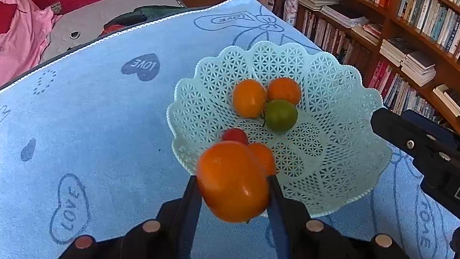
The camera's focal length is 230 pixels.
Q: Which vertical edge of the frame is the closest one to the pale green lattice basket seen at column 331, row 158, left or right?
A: Right.
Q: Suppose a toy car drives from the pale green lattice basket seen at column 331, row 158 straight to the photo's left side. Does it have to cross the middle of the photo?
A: Yes.
